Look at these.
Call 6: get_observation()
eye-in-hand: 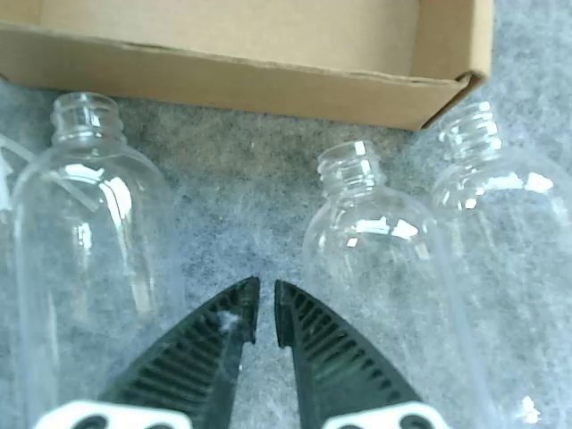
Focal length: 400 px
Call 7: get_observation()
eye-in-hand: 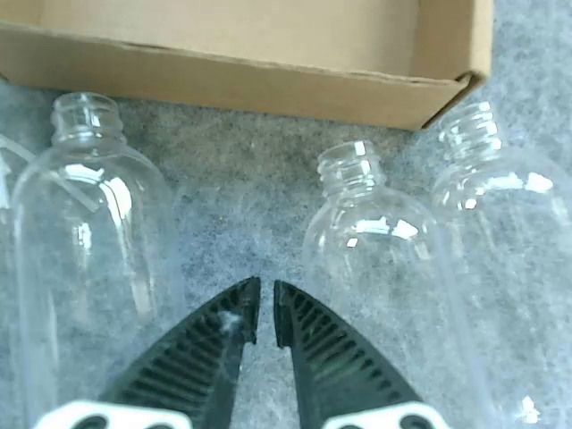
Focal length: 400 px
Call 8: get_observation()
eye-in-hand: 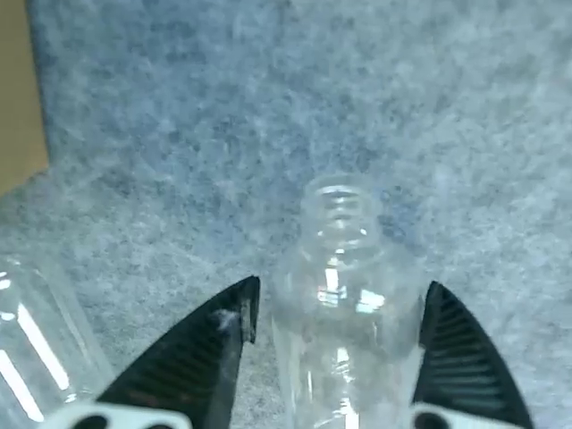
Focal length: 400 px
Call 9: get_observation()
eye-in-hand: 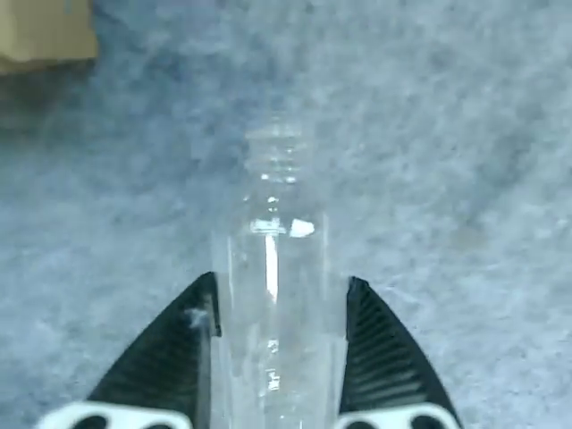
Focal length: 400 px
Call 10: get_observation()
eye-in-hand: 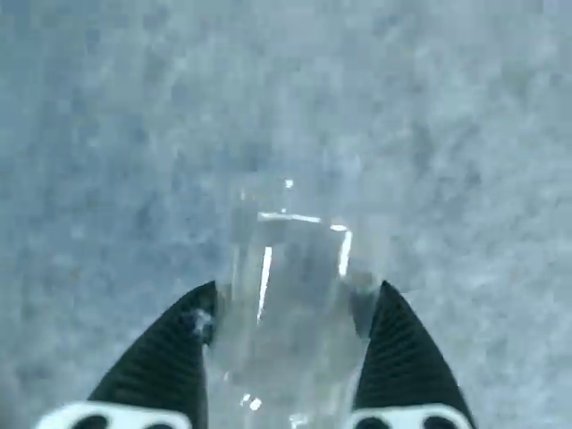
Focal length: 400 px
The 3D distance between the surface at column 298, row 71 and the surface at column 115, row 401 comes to 9 cm.
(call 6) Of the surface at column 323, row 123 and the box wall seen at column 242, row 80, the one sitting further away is the surface at column 323, row 123.
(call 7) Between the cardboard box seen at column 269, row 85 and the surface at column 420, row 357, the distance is 10 cm.
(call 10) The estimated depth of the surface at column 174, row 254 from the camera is 13 cm.
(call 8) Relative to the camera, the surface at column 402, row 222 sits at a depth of 12 cm.
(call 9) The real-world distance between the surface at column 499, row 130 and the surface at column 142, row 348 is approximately 12 cm.
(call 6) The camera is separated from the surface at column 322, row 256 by 14 cm.
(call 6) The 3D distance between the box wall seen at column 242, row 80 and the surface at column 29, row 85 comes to 8 cm.
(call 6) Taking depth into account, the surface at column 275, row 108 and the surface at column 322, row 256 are 5 cm apart.
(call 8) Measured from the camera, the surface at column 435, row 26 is 10 cm away.
